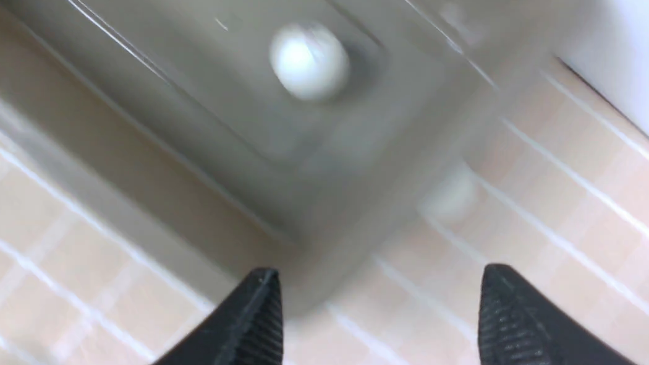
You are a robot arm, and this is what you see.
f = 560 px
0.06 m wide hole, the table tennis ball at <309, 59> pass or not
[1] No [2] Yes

[2]

